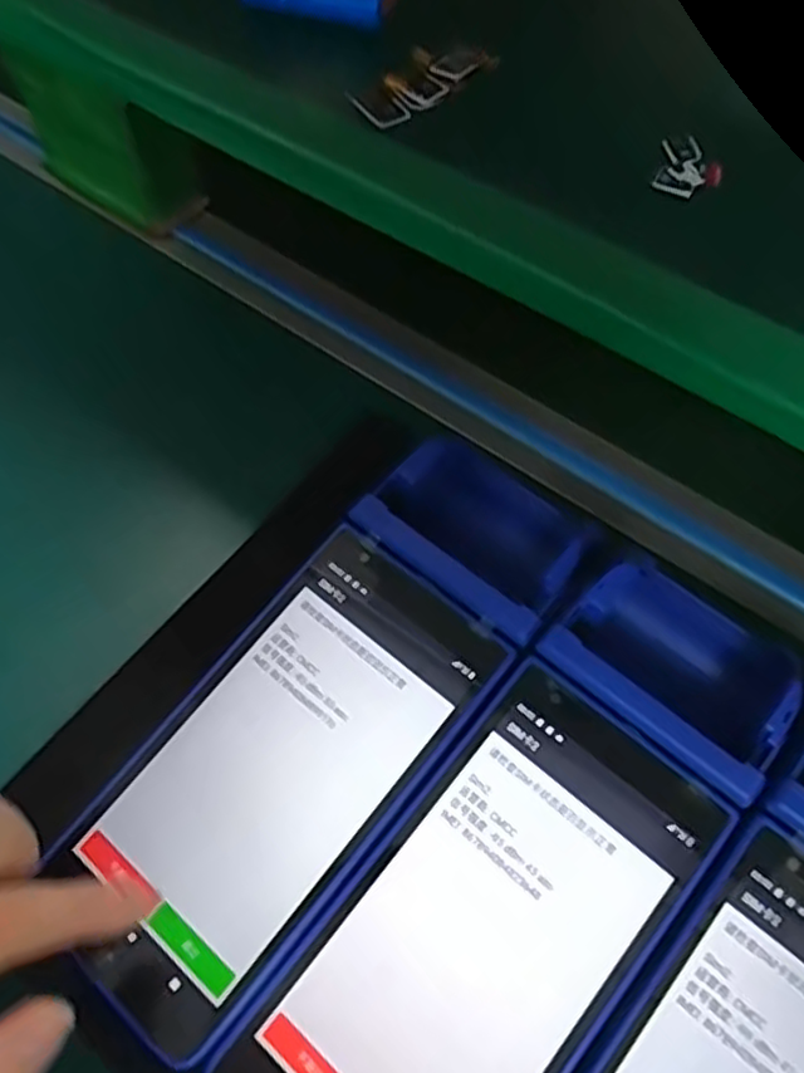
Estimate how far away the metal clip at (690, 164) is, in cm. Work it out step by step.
Endpoints: (650, 180), (721, 180)
Physical size: about 2.7 cm
Size in pixels = 721 - 650 = 71 px
Focal length: about 770 px
Depth = focal length * physical size / size in pixels = 770 * 2.7 / 71 = 29.3 cm
